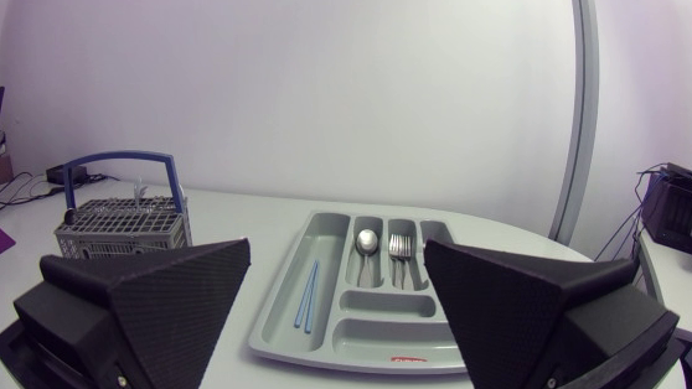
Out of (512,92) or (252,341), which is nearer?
(252,341)

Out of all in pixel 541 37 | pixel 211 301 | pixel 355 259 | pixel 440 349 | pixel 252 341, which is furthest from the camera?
pixel 541 37

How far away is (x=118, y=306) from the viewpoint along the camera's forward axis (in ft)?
0.12

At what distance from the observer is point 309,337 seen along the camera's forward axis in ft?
1.06

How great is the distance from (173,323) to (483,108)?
84.0cm

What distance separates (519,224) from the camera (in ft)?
2.73

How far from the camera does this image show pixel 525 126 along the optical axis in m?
0.72

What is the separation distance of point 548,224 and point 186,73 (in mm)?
1323

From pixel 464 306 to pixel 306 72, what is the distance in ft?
2.43

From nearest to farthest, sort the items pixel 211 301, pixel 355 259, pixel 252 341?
pixel 211 301 → pixel 252 341 → pixel 355 259

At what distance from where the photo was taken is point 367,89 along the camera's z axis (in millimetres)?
716

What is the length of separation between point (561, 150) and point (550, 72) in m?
0.26

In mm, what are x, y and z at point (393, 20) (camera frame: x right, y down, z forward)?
(131, -465, 646)

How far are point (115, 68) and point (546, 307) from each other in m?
1.19

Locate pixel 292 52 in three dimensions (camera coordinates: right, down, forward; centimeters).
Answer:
(-14.6, -38.3, 68.6)

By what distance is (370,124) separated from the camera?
74.7 centimetres

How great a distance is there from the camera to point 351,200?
820 millimetres

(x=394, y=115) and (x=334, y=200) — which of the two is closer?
(x=394, y=115)

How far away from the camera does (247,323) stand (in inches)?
13.18

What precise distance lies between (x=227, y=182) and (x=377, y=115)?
1.615 ft

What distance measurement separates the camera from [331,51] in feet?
2.24

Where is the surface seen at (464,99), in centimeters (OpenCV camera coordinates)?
(33.5, -26.1, 71.1)
